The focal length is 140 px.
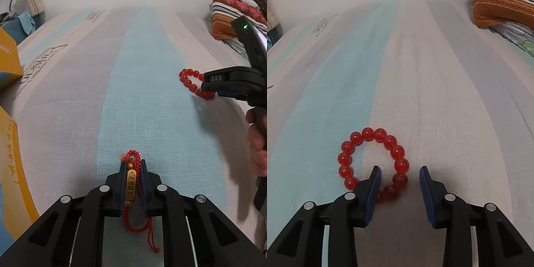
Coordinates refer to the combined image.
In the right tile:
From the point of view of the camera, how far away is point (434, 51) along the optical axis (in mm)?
242

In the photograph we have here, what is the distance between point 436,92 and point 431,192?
13.5 cm

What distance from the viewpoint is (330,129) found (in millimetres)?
154

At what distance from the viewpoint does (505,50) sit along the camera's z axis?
280 mm

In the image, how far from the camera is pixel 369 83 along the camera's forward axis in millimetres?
194

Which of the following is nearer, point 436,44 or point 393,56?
point 393,56

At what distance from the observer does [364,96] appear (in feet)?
0.591

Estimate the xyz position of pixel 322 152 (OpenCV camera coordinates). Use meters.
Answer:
(-0.087, 0.021, 0.138)

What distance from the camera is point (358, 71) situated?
215 mm

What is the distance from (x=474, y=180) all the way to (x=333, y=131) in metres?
0.161

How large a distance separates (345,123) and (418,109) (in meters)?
0.088

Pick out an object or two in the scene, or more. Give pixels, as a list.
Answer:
- red bead bracelet [373,161]

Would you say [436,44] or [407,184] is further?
[436,44]

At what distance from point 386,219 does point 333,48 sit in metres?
0.394

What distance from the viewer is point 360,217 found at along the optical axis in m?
0.063

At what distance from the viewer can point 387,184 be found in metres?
0.118

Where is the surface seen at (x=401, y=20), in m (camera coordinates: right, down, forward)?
(0.001, -0.395, 0.368)

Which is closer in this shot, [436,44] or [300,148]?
[300,148]
